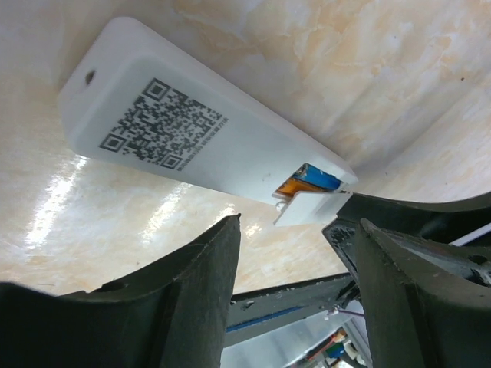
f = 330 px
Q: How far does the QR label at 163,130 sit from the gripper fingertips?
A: roughly 7.4cm
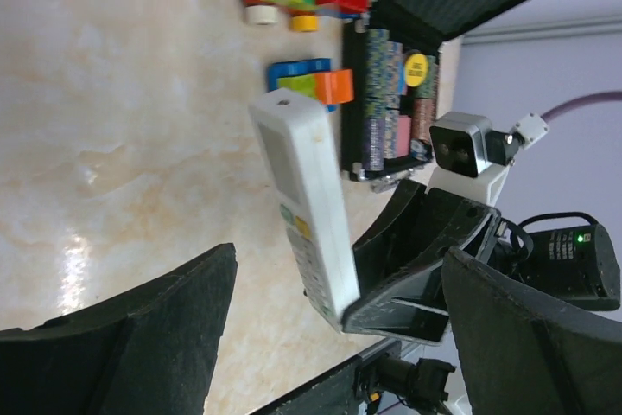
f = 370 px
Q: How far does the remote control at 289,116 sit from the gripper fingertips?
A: roughly 5.7cm
